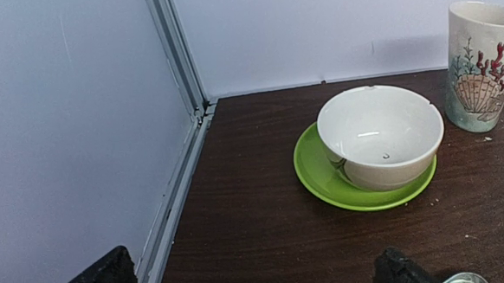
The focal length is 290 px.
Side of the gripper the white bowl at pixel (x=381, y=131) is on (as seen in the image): right
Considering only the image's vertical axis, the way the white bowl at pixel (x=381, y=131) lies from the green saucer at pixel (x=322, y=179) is up.
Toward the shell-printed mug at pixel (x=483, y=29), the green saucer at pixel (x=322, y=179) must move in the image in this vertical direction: up.
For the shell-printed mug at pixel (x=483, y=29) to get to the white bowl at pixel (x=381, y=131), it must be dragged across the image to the left.
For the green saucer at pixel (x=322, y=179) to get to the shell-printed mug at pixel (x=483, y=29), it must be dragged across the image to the right.
